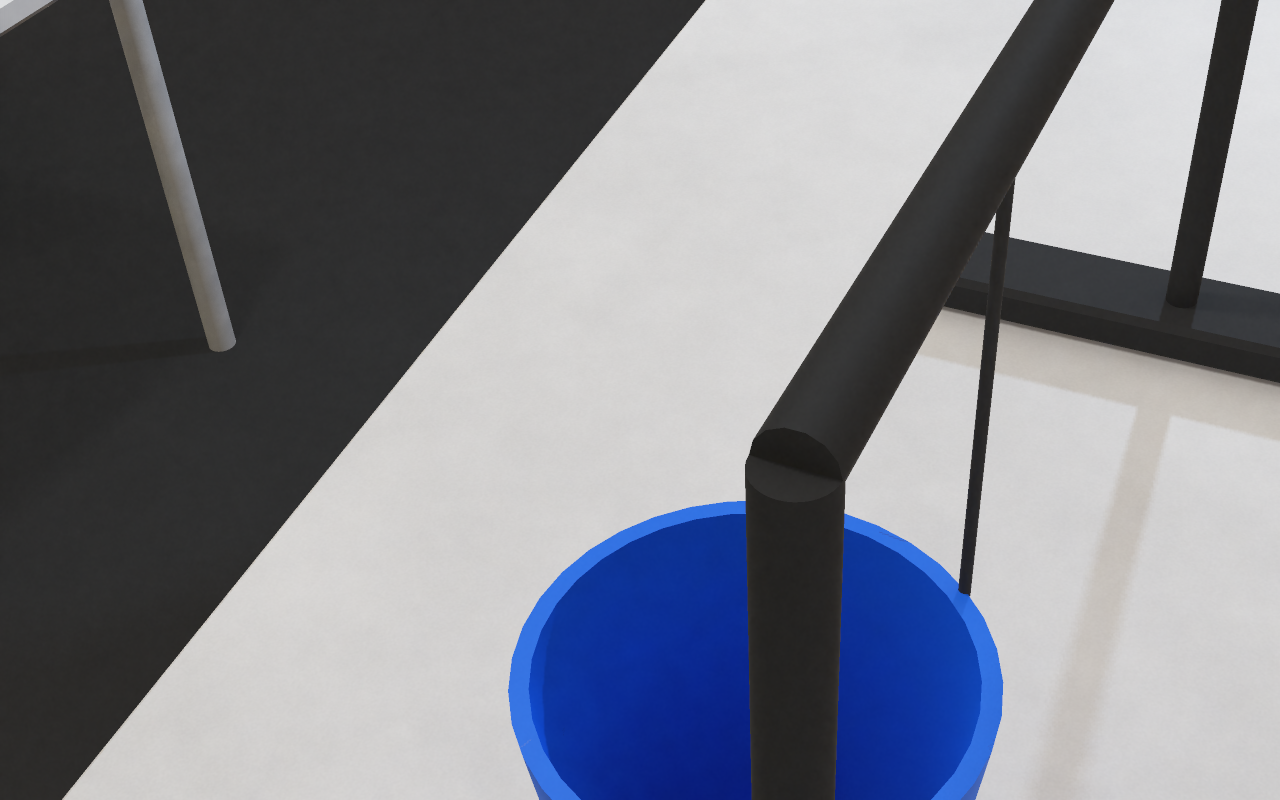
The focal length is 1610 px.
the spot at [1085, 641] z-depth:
39.0 cm
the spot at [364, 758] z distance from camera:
37.5 cm
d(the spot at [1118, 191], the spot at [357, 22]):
184.3 cm
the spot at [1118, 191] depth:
53.8 cm
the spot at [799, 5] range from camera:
65.5 cm
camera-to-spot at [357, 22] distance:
223.7 cm
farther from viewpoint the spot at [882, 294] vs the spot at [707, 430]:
the spot at [707, 430]
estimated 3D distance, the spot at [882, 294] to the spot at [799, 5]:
52.3 cm
